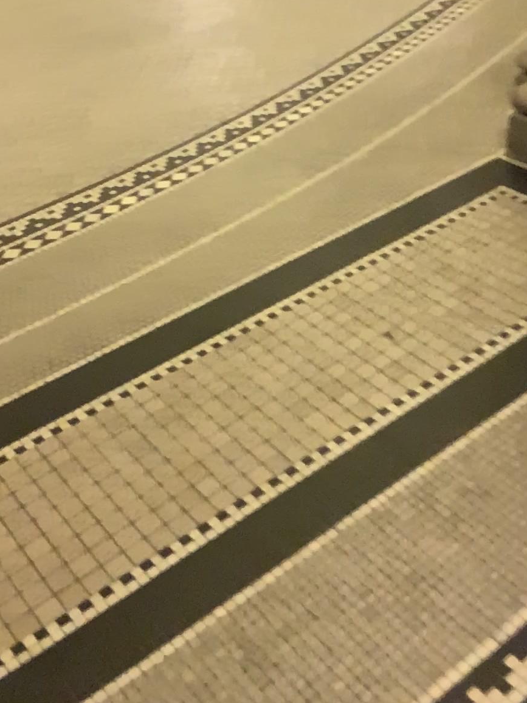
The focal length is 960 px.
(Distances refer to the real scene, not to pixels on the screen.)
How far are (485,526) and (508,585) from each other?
126 mm

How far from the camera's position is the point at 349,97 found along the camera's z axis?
3.16m

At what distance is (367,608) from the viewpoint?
61.9 inches

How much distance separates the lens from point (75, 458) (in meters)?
1.90

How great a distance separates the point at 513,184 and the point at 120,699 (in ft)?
5.75

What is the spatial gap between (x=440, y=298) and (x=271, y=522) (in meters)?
0.75

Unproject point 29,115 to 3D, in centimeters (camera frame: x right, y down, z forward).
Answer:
(-81, -82, 328)

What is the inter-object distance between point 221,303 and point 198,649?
929mm

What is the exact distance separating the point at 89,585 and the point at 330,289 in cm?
94

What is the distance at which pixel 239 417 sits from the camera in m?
1.96

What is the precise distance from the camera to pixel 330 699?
145 cm

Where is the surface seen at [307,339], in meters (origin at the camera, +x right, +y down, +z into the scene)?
(0.10, -0.03, 2.14)

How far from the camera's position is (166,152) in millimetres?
2944

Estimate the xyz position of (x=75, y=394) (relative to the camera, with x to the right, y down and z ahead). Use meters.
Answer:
(-0.40, 0.09, 2.05)

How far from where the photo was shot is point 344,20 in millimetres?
3771

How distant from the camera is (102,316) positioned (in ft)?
7.46

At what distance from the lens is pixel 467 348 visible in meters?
2.06
